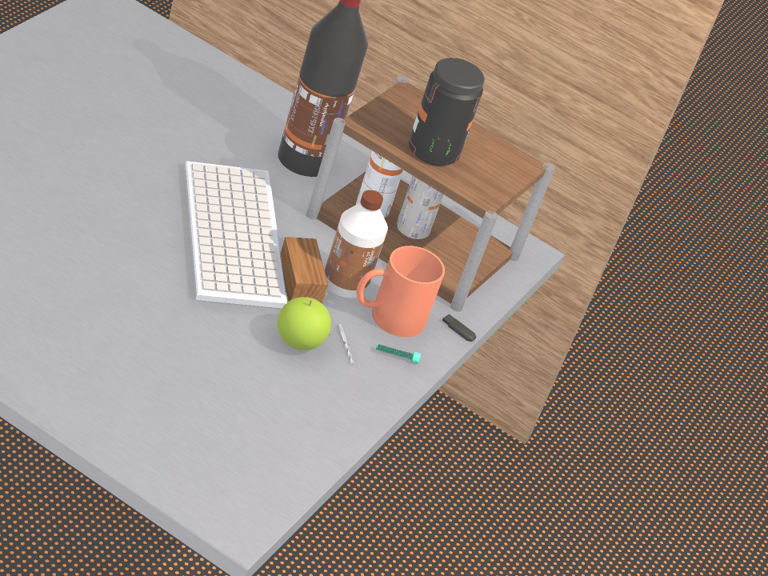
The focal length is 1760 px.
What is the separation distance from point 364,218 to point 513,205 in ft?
2.201

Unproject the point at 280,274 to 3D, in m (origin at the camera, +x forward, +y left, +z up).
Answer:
(2.530, 0.149, 0.019)

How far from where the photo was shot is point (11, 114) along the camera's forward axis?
2671 mm

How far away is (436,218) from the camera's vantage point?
2726 mm

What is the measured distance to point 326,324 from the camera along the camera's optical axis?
7.918ft

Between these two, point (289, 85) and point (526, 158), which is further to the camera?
point (289, 85)

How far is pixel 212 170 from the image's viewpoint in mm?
2666

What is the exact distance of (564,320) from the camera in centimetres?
315.4

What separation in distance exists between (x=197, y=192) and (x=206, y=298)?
22.2cm

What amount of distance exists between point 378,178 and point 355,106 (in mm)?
576

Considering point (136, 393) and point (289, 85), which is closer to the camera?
point (136, 393)

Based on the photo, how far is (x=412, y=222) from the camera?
104.25 inches

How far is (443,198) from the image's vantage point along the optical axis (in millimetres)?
2794

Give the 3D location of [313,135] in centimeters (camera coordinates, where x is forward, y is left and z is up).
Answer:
(269.4, 10.8, 23.3)

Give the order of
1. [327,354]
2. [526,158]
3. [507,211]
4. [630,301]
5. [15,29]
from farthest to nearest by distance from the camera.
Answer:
[630,301] > [507,211] > [15,29] > [526,158] > [327,354]

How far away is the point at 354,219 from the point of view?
2.481 meters

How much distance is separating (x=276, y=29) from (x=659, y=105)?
2.453 feet
